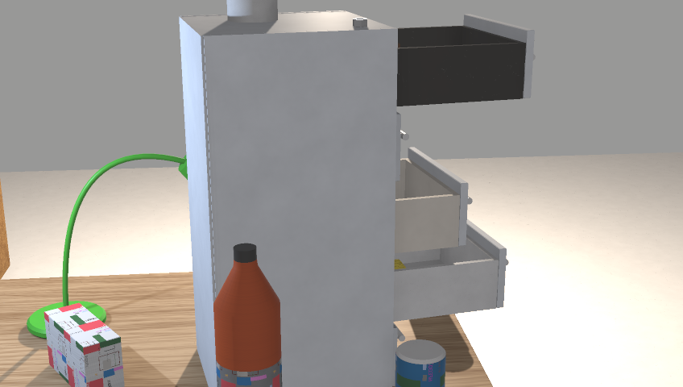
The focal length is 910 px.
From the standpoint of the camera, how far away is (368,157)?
1.308m

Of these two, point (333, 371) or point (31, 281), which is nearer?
point (333, 371)

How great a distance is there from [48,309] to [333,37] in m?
0.831

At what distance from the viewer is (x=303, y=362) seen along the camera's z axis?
1372mm

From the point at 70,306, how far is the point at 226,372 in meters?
0.449

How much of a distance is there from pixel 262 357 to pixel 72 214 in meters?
0.607

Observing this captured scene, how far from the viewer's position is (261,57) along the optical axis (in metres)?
1.224

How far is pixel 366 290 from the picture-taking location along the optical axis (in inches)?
53.84

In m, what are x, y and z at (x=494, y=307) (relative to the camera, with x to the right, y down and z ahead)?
(0.243, 0.182, 1.458)

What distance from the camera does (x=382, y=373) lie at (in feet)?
4.647

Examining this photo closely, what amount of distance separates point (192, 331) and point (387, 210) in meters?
0.516

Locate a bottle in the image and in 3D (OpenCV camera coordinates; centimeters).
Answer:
[247, 326], at (-12.0, 17.0, 117.1)

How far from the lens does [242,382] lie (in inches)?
47.03

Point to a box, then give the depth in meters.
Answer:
(83, 348), 1.386 meters

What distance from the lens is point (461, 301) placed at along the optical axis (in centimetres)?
143.7

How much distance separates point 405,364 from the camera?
4.342 ft

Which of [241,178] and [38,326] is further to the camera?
[38,326]

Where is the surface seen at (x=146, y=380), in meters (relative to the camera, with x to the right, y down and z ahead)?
(-0.318, 0.303, 1.487)

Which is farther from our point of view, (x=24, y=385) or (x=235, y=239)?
(x=24, y=385)
